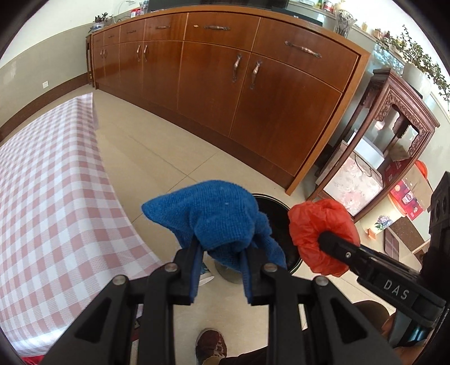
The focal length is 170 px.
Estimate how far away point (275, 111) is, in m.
0.620
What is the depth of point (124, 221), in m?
0.167
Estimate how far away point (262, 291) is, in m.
0.064
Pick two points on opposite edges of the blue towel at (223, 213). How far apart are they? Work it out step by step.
Physical size ≈ 4.6 cm
Endpoints: (207, 251), (236, 184)
Apparent size = √((236 - 207)² + (251 - 184)²) = 73 px
